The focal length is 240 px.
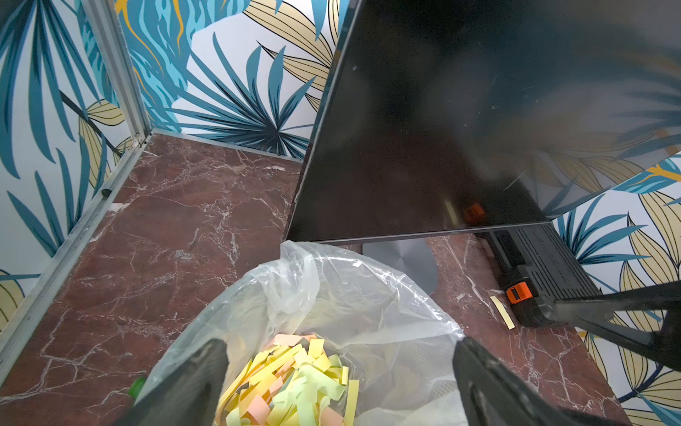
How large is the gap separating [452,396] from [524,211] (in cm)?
37.3

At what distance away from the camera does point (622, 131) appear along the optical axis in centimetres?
28.7

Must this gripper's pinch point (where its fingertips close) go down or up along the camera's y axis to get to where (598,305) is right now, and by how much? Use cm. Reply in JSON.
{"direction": "down", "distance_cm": 1.9}

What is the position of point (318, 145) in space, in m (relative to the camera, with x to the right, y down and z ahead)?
(-0.017, -0.048, 0.183)

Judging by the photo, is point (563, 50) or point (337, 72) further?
point (563, 50)

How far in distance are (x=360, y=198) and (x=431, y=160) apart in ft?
0.26

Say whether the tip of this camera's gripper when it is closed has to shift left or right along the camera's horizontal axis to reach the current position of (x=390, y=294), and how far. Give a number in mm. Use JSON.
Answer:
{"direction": "right", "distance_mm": 47}

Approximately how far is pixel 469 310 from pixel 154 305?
0.64 meters

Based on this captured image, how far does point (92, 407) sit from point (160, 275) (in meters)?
0.17

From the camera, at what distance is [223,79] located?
527 mm

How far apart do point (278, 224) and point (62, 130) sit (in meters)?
0.38

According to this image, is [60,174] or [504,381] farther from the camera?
[60,174]

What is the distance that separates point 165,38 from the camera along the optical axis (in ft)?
1.52

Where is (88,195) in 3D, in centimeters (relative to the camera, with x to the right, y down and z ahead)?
(-49.3, -3.0, 46.6)

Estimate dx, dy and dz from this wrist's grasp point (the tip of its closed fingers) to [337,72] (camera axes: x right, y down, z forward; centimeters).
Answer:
(-0.1, -12.8, 4.6)

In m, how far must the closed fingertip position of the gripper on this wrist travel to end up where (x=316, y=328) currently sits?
0.23

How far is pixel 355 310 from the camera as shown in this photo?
262mm

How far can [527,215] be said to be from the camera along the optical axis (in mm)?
464

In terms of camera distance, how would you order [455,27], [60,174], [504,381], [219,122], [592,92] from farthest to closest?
[219,122], [60,174], [592,92], [455,27], [504,381]

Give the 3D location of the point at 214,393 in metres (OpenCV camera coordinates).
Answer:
(-0.045, 0.062, 0.086)

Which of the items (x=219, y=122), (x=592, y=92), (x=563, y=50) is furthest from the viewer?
(x=219, y=122)

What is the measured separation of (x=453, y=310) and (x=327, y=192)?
478 millimetres

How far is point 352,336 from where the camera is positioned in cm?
28.1

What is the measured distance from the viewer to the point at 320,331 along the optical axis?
310 millimetres

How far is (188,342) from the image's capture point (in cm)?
14.5

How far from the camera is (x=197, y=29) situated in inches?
18.03

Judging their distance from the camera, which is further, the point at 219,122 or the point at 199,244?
the point at 219,122
